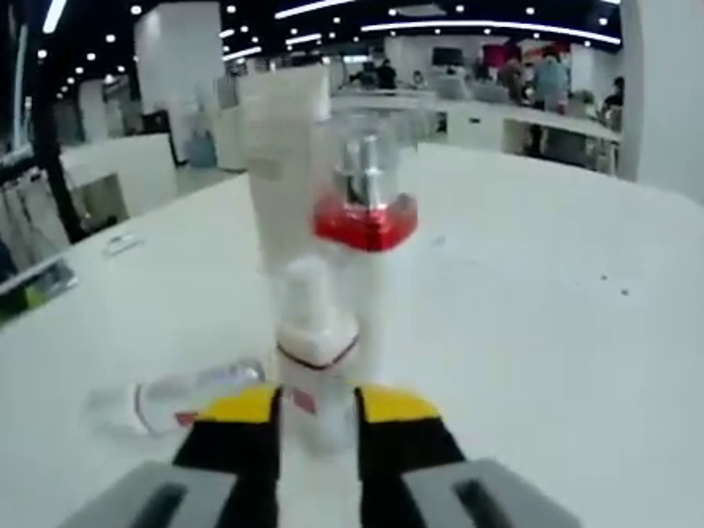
Q: Camera distance of the small upright white pump bottle at (315,356)? Answer in centimetres. No need to be exact.
A: 12 centimetres.
Q: Determine whether the white bench at (570,356) or point (552,283) is closer to the camera.
A: The white bench at (570,356).
Q: Are the camera and point (457,71) separated by more than 230 centimetres? Answer yes or no.
A: Yes.
Q: How far is point (559,214) away from the white bench at (570,356)? Answer in centimetres. No need to be exact.
A: 31 centimetres.
